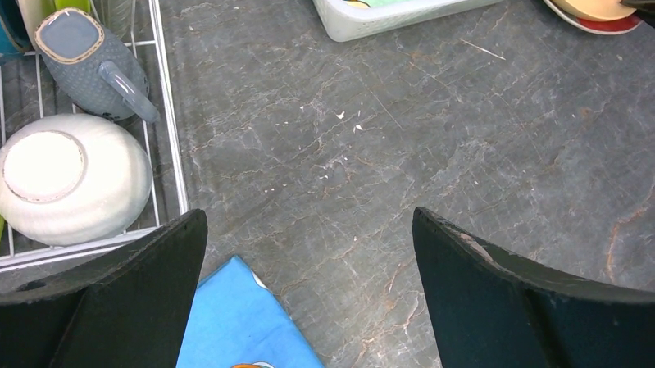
If I poke the white bowl located at (70, 180) on its right side, will it slide toward the centre of the photo?
A: no
B: yes

A: no

If the wrist camera were remounted upside down, on which side of the gripper would the grey mug located at (92, 61) show up in its photos, right or left?
A: right
B: left

A: right

If an object at the centre and the grey mug located at (92, 61) were listed from left to right, would the grey mug located at (92, 61) be listed after or before the centre object?
A: after
B: before

B: before

